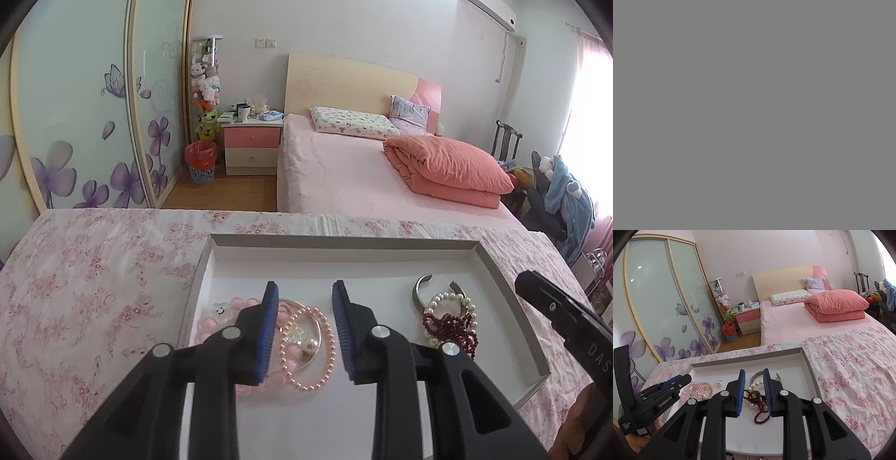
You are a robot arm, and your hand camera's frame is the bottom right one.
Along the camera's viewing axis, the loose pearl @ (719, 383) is 243 millimeters out.
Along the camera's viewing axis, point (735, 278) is 1785 millimeters out.
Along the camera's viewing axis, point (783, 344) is 315 millimeters out.
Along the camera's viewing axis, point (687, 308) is 1263 millimeters out.
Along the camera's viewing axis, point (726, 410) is 61 millimeters out.
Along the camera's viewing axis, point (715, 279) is 1786 millimeters out.
